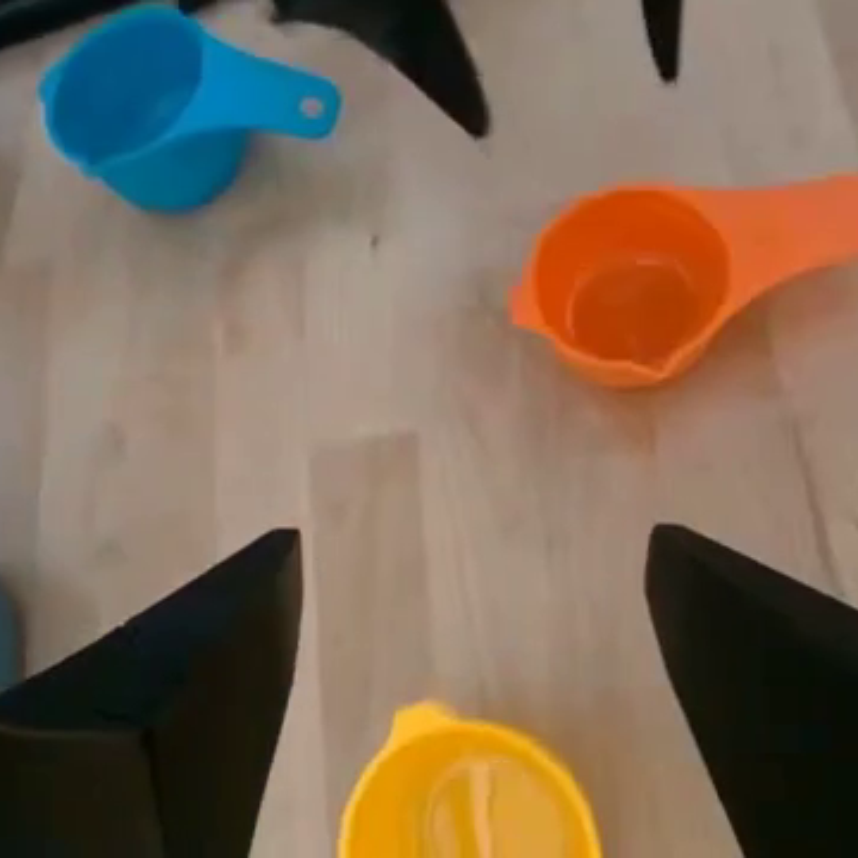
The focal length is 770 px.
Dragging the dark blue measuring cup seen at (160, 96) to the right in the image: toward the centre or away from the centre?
toward the centre
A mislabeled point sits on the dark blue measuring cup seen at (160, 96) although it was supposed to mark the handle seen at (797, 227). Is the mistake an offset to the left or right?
left
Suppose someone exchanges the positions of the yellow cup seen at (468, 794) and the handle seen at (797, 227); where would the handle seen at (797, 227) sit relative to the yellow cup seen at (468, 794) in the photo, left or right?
left
